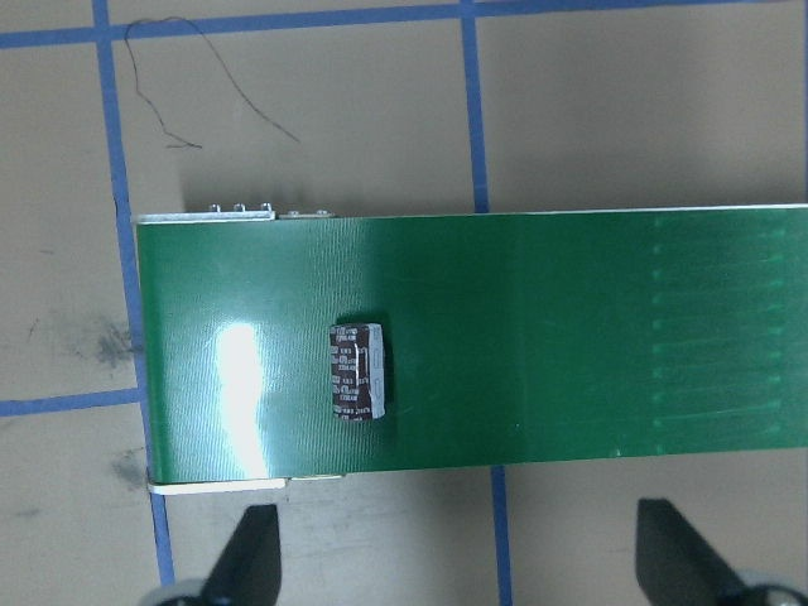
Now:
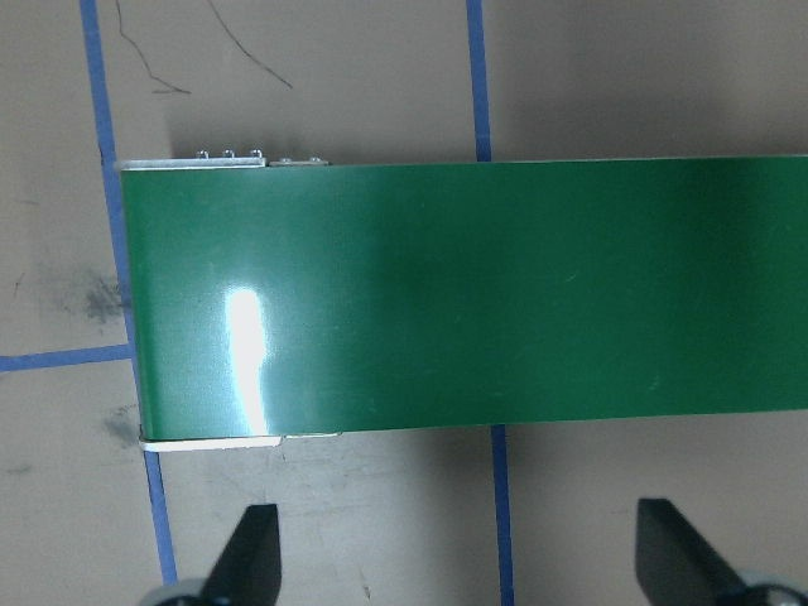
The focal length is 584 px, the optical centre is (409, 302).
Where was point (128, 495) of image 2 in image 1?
[133, 537]
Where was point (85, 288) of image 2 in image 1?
[96, 334]
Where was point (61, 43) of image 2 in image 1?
[80, 101]
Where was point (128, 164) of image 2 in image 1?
[144, 218]
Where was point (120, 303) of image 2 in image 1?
[130, 348]
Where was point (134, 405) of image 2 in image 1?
[141, 448]
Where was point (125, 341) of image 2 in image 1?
[134, 385]
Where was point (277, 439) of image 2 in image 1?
[282, 481]
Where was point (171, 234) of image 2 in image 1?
[183, 283]
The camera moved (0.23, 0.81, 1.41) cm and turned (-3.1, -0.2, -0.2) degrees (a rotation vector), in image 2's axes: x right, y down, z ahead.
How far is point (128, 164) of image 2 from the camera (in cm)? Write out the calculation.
Same point in image 1: (144, 218)
Lens distortion: small
Without the rotation = (144, 218) rotated by (3.1, 0.2, 0.2) degrees = (144, 185)
Parallax in y = 185 - 164 = 21 px
Pixels from centre = 185 - 302 = -117 px
Depth = (focal length × move down - pixels from centre × move ahead) / parallax = (584 × 0.81 - (-117) × 1.41) / 21 = (473.04 - (-164.97)) / 21 = 638.01 / 21 = 30.4 cm
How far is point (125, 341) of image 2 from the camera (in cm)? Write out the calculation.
Same point in image 1: (134, 385)
Lens distortion: small
Without the rotation = (134, 385) rotated by (3.1, 0.2, 0.2) degrees = (138, 352)
Parallax in x = 138 - 125 = 13 px
Pixels from centre = 138 - 409 = -271 px
Depth = (focal length × move right - pixels from centre × move ahead) / parallax = (584 × 0.23 - (-271) × 1.41) / 13 = (134.32 - (-382.11)) / 13 = 516.43 / 13 = 39.7 cm
